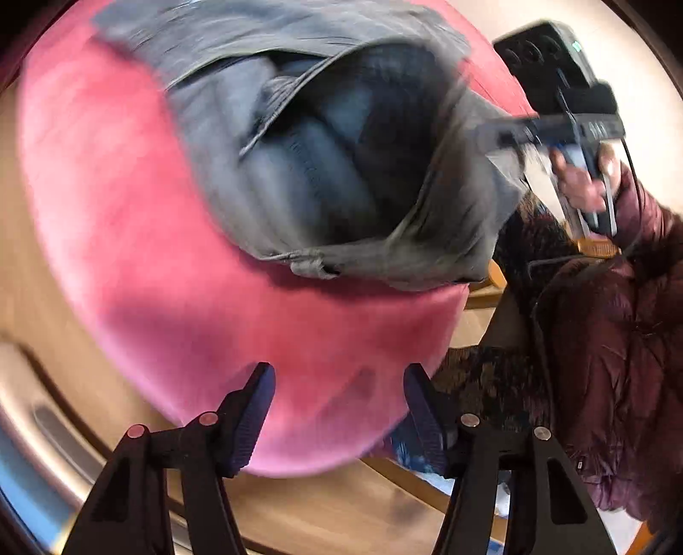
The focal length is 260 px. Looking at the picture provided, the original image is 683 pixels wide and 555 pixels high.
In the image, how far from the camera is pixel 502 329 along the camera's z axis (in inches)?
14.78

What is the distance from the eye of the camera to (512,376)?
10.63 inches

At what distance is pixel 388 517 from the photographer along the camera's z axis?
0.679m

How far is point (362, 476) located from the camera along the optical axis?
649 mm

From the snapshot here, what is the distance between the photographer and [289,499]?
535mm

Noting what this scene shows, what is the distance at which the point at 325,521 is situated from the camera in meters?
0.575

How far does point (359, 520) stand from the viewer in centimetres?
62.6

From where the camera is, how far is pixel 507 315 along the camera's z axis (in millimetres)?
387

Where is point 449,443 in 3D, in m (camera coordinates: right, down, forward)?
(0.034, 0.046, 0.067)

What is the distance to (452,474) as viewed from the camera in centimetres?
6.0

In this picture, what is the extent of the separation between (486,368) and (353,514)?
27.47 inches

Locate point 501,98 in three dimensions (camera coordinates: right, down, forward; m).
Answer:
(0.399, -0.488, 0.412)

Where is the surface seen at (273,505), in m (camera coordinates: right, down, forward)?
(-0.176, 0.550, 0.512)

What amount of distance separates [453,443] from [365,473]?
2.498 feet
